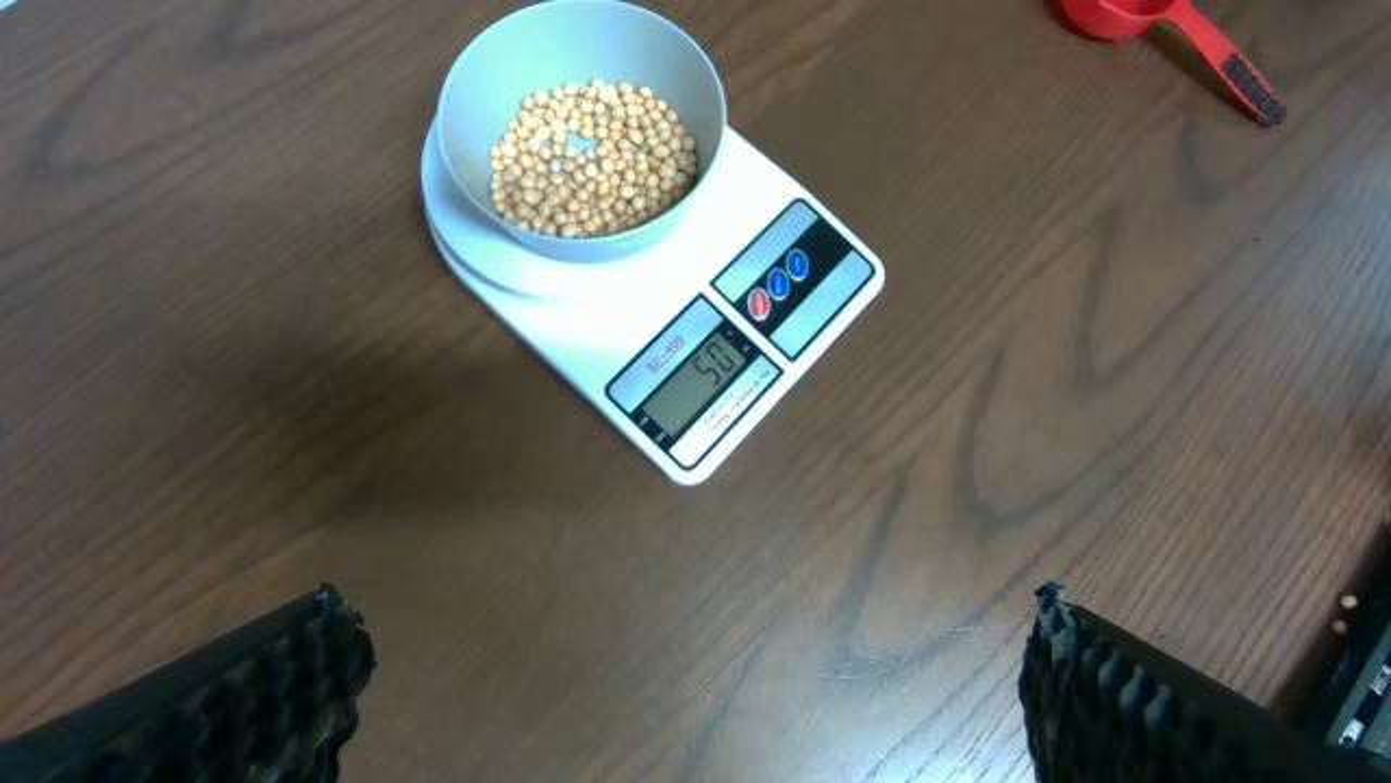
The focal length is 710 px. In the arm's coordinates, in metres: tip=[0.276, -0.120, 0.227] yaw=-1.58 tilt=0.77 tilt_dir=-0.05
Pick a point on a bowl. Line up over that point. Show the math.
Bowl: at (568, 42)
Where the gripper would land: (676, 627)
Gap right in the image ~ -0.056 m
Gap up in the image ~ 0.257 m
Image right, in the arm's axes = (cos(yaw), sin(yaw)) = (cos(-1.58), sin(-1.58)) = (-0.009, -1.000)
Image up, in the arm's axes = (-sin(yaw), cos(yaw)) = (1.000, -0.009)
Move = gap right * image right + gap up * image up = -0.056 * (-0.009, -1.000) + 0.257 * (1.000, -0.009) = (0.258, 0.054) m
New position = tip + move = (0.276, -0.120) + (0.258, 0.054) = (0.534, -0.066) m
Length of the move = sqrt(0.258**2 + 0.054**2) = 0.264 m
Lined up before moving (within 0.02 m)? 0.264 >= 0.02, so no
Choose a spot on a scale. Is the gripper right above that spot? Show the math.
Scale: at (683, 329)
Where the gripper would land: (676, 627)
Gap right in the image ~ 0.001 m
Gap up in the image ~ 0.136 m
Image right, in the arm's axes = (cos(yaw), sin(yaw)) = (cos(-1.58), sin(-1.58)) = (-0.009, -1.000)
Image up, in the arm's axes = (-sin(yaw), cos(yaw)) = (1.000, -0.009)
Move = gap right * image right + gap up * image up = 0.001 * (-0.009, -1.000) + 0.136 * (1.000, -0.009) = (0.136, -0.002) m
New position = tip + move = (0.276, -0.120) + (0.136, -0.002) = (0.412, -0.122) m
Length of the move = sqrt(0.136**2 + (-0.002)**2) = 0.136 m
Lined up (within 0.02 m)? 0.136 >= 0.02, so no
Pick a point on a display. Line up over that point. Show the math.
Display: at (711, 366)
Where the gripper would land: (676, 627)
Gap right in the image ~ 0.014 m
Gap up in the image ~ 0.118 m
Image right, in the arm's axes = (cos(yaw), sin(yaw)) = (cos(-1.58), sin(-1.58)) = (-0.009, -1.000)
Image up, in the arm's axes = (-sin(yaw), cos(yaw)) = (1.000, -0.009)
Move = gap right * image right + gap up * image up = 0.014 * (-0.009, -1.000) + 0.118 * (1.000, -0.009) = (0.118, -0.015) m
New position = tip + move = (0.276, -0.120) + (0.118, -0.015) = (0.394, -0.135) m
Length of the move = sqrt(0.118**2 + (-0.015)**2) = 0.119 m
Lined up before moving (within 0.02 m)? 0.119 >= 0.02, so no
